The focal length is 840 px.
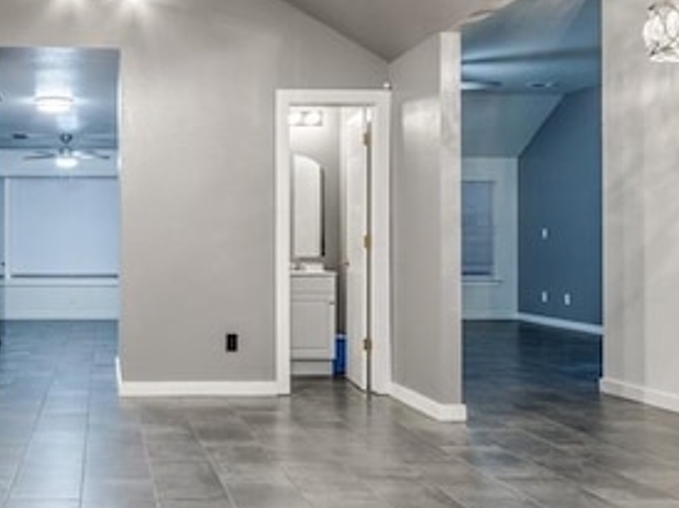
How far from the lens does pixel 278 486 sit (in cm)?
383

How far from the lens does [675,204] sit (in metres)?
5.89

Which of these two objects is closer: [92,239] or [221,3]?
[221,3]

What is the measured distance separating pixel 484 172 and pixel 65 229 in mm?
6153

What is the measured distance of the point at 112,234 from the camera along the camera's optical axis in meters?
12.2

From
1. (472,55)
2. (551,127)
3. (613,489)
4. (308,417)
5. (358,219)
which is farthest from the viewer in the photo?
(551,127)

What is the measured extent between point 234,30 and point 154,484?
3.52 meters

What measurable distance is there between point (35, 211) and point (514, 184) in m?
6.97

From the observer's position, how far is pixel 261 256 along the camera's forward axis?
6.10 metres

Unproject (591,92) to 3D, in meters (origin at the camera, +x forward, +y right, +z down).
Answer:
(10.90, 2.96, -1.97)

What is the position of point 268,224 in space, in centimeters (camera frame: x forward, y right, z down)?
(612, -53, -22)

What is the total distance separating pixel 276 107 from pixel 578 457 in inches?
120

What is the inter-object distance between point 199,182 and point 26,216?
22.4 feet

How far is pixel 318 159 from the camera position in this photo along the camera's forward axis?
7731 mm

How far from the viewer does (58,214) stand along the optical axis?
11.9m

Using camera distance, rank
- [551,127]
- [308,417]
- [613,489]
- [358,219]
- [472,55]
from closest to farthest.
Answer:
[613,489]
[308,417]
[358,219]
[472,55]
[551,127]

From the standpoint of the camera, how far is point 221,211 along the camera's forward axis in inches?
238

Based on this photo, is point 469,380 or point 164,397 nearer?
point 164,397

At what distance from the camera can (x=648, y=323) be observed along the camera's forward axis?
6.16 meters

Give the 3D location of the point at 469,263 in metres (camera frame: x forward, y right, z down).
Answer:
(12.67, 1.78, 0.13)

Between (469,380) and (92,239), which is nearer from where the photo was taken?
(469,380)

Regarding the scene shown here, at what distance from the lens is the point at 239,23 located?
6.06 meters

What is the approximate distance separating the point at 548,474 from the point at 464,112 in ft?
25.3
